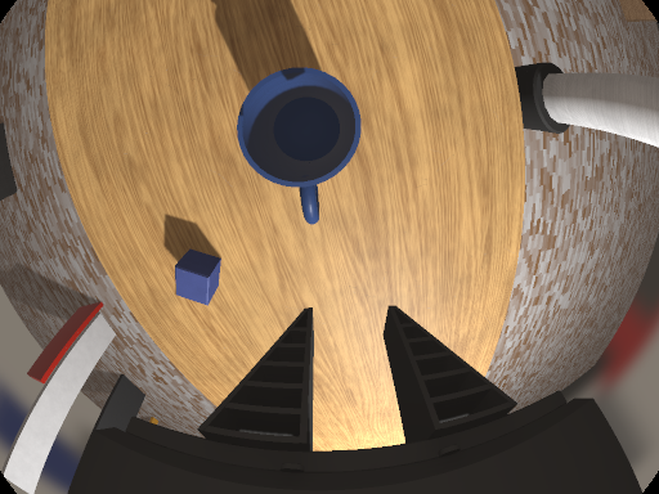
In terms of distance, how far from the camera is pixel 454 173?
0.229 meters

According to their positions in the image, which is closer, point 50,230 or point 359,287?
point 359,287

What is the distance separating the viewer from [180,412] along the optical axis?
1.807 m

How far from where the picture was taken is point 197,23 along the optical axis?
14.6 centimetres

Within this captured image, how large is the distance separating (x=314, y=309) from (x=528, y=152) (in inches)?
48.71

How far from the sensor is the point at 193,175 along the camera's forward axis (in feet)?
0.716

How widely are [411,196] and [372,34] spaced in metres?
0.167

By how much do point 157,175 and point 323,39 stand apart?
0.705ft

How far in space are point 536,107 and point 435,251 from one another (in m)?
0.214

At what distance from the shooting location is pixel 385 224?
25.2 centimetres

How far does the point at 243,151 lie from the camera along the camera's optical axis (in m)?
0.120

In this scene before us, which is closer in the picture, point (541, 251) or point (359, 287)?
point (359, 287)

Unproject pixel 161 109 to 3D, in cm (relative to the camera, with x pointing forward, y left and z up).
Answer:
(18.3, 17.0, 13.9)

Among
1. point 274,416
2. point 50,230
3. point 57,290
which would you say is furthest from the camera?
point 57,290

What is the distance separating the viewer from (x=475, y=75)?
0.180 metres

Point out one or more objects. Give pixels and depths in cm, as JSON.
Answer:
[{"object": "mug", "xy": [299, 131], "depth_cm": 20.4}, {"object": "block", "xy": [197, 275], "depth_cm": 22.4}]

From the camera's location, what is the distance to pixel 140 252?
0.830 ft

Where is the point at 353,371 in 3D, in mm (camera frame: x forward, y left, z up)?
(363, -38, -199)
